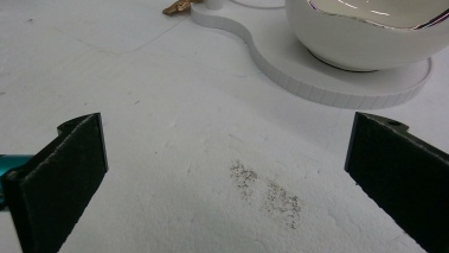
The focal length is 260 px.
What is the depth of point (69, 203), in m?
0.070
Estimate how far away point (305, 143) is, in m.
0.189
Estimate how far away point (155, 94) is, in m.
0.229
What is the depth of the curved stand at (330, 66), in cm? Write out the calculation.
True size ≈ 23.4 cm
Endpoints: (192, 20), (413, 94)
Size in the image = √((413 - 192)² + (94 - 20)²) = 233 px
Distance = focal length × true size / size in the image = 260 × 23.4 / 233 = 26.1 cm
